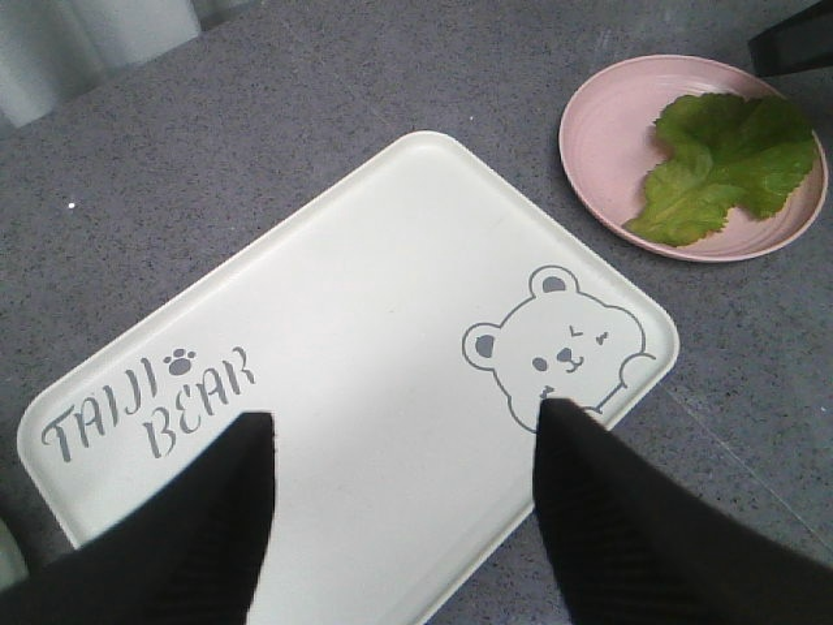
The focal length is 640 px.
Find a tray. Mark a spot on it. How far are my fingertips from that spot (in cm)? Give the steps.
Where the fingertips would meet: pixel (399, 447), depth ≈ 12.0 cm
Tray: pixel (404, 322), depth ≈ 44.4 cm
Forward = object depth − fingertip depth = 44.4 − 12.0 = 32.4 cm
Right of the fingertips ≈ 0.4 cm
Down from the fingertips ≈ -0.6 cm
Distance = √(forward² + right² + down²) = √(32.4² + 0.4² + (-0.6)²) = 32.4 cm
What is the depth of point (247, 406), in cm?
41.8
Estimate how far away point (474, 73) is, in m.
0.560
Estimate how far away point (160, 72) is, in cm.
56.4
